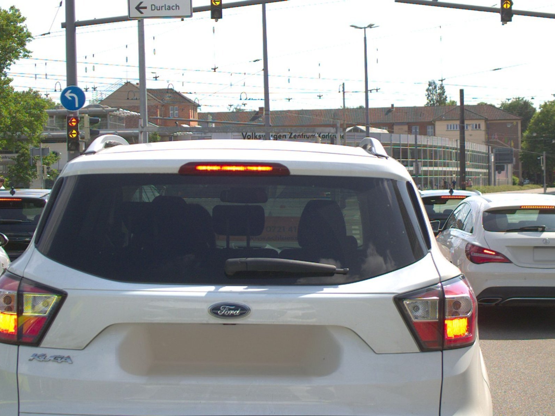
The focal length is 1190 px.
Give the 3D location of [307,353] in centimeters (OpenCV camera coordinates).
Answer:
(9, 44, 359)

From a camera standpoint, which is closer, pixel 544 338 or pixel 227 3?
pixel 544 338

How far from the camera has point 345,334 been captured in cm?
361

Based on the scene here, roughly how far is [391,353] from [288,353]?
32 cm

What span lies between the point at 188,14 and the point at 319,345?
2477cm

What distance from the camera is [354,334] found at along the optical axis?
3614 millimetres

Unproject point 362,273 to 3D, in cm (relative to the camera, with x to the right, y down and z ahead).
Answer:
(26, 20, 367)

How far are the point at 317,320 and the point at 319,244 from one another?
0.74ft

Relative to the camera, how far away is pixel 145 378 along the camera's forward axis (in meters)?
3.47

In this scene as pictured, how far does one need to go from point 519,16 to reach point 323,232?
25.4 metres

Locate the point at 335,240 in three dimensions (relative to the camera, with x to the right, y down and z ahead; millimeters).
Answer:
(175, 99, 3621)

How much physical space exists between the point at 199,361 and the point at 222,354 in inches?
4.3

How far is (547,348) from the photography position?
11241 millimetres

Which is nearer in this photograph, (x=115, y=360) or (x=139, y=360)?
(x=139, y=360)

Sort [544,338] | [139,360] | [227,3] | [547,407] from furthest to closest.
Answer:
1. [227,3]
2. [544,338]
3. [547,407]
4. [139,360]

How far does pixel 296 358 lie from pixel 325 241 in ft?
1.20

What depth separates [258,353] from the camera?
3676 millimetres

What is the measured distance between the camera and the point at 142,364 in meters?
3.50

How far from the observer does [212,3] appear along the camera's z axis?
27669mm

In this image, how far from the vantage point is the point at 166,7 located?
90.8 ft

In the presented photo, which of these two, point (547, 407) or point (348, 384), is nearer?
point (348, 384)

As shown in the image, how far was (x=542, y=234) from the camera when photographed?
1237 centimetres

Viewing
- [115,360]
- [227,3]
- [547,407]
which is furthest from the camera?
[227,3]
